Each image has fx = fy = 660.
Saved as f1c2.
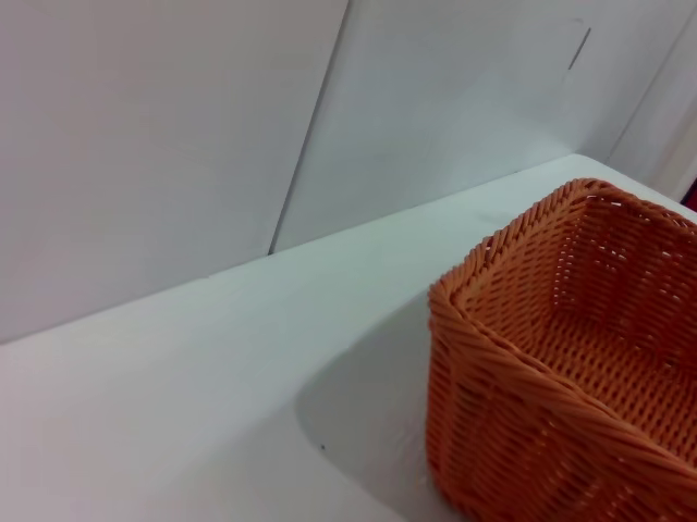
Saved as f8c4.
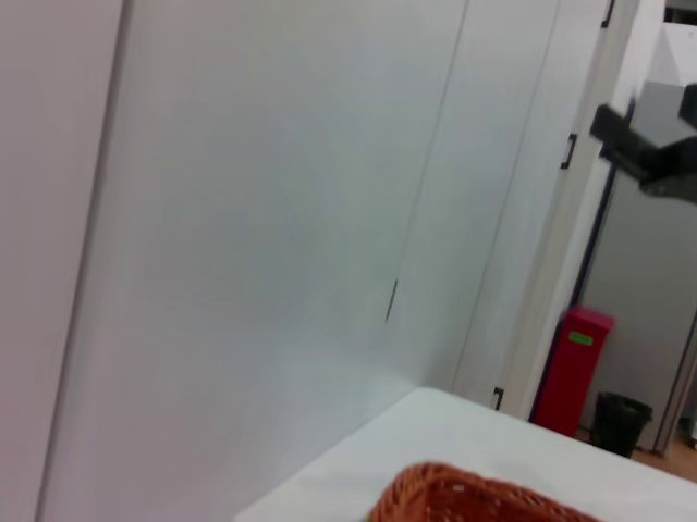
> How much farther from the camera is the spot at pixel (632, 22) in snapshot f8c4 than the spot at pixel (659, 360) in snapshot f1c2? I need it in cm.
85.1 cm
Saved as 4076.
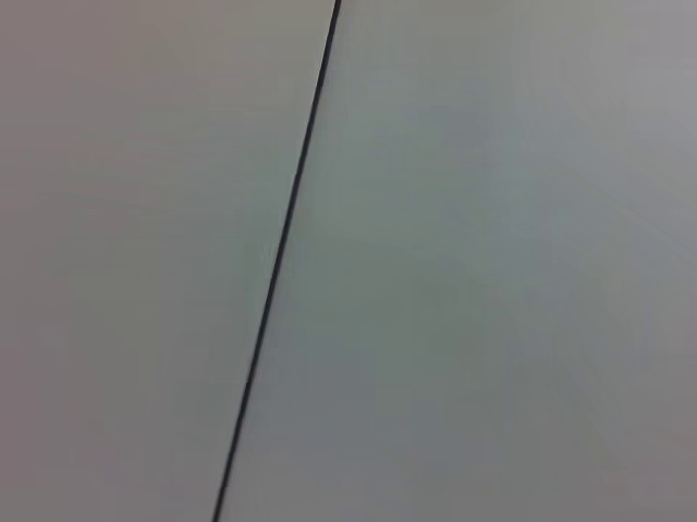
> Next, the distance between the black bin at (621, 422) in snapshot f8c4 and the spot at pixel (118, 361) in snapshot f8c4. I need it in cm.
179.4 cm
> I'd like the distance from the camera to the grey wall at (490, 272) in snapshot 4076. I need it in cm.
42.7 cm
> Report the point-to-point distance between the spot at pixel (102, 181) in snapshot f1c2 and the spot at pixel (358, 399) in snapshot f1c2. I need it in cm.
16.3 cm
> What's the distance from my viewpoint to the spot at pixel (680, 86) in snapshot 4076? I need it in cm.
48.1 cm
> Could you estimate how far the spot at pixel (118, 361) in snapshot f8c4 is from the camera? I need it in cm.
30.8 cm
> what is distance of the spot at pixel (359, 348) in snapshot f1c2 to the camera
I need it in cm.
37.9 cm
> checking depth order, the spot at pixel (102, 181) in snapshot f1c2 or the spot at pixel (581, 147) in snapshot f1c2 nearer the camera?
the spot at pixel (102, 181) in snapshot f1c2
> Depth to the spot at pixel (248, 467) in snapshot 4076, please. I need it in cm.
37.2 cm
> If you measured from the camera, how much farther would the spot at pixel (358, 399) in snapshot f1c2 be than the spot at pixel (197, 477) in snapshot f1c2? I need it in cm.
7.0 cm
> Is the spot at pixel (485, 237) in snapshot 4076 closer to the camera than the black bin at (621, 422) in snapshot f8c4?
yes
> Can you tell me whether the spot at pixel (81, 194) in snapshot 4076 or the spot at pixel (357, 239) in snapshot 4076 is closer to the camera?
the spot at pixel (81, 194) in snapshot 4076
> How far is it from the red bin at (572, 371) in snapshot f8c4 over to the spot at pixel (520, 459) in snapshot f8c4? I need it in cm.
139.4 cm
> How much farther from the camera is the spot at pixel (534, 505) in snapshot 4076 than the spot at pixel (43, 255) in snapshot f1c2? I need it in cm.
11.9 cm
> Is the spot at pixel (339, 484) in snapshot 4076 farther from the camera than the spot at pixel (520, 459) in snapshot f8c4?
no
